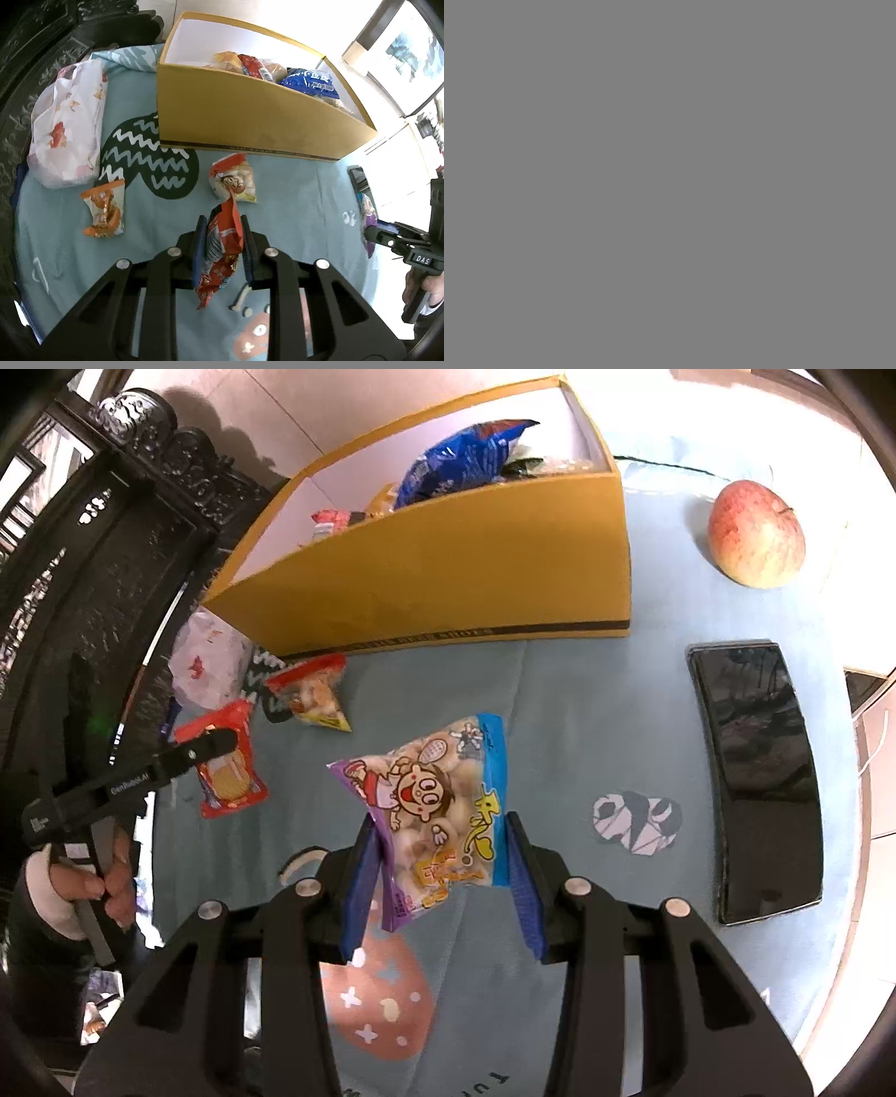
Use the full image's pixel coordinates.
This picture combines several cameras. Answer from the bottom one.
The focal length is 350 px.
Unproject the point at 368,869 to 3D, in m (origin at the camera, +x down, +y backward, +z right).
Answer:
(0.038, -0.091, -0.022)

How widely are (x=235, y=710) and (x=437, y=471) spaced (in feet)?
0.707

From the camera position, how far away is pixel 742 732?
137 millimetres

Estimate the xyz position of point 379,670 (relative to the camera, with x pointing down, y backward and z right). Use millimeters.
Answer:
(-53, -271, -53)

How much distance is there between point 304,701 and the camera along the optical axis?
0.824 ft

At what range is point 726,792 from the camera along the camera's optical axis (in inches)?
5.23

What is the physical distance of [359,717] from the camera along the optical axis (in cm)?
26.4

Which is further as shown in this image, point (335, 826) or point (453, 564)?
point (335, 826)

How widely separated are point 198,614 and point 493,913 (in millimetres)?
461

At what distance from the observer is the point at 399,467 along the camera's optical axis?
293mm

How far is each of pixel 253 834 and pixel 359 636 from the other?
0.666 feet

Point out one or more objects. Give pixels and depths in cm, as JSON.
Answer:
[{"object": "worktop", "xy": [560, 717], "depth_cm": 19.6}, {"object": "yellow box", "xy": [448, 559], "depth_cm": 16.2}]

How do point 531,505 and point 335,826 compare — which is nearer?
point 531,505

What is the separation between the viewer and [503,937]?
0.166 meters

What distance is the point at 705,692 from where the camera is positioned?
0.506 ft

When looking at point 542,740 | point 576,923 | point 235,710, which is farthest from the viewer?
point 235,710

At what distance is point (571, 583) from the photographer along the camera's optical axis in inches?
6.34

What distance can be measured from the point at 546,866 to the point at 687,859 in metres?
0.114
